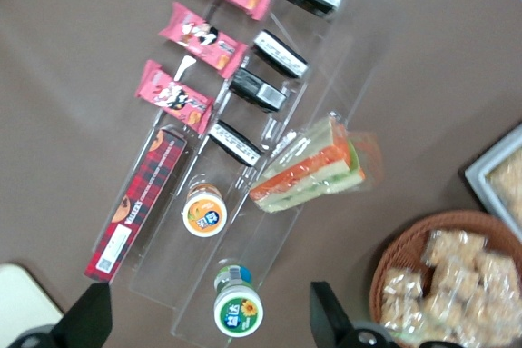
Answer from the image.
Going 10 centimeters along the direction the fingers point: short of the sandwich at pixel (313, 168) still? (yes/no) yes
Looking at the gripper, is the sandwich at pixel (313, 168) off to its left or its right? right
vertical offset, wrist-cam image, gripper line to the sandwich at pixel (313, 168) up: 2.2 centimeters
